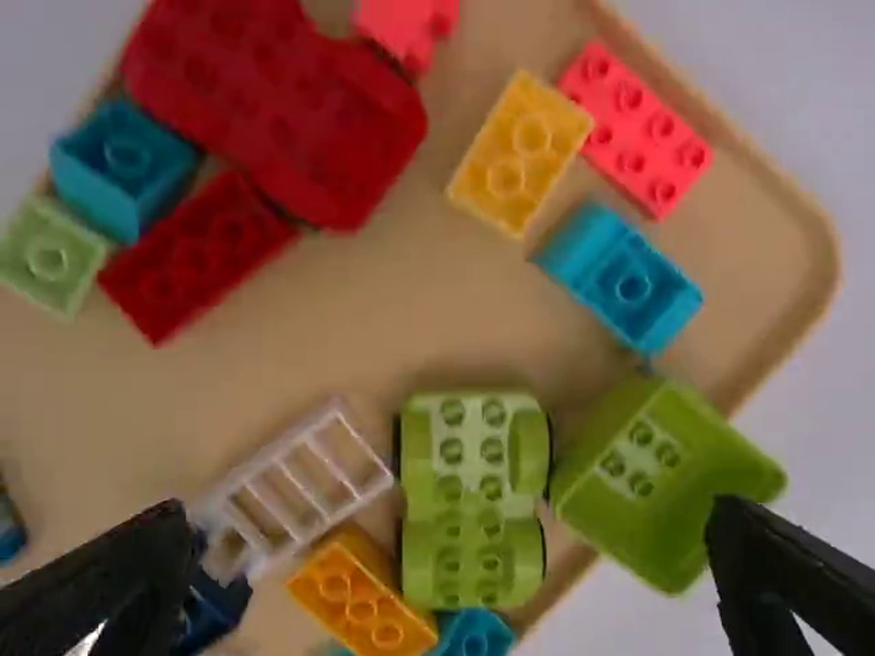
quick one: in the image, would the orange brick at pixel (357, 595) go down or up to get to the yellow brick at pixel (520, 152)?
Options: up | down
up
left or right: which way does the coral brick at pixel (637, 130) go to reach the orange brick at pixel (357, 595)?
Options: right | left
left
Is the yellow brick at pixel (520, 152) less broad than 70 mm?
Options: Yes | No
Yes
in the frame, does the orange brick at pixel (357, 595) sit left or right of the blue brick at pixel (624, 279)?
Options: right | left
left
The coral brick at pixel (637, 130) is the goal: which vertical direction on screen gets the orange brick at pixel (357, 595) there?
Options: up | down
up
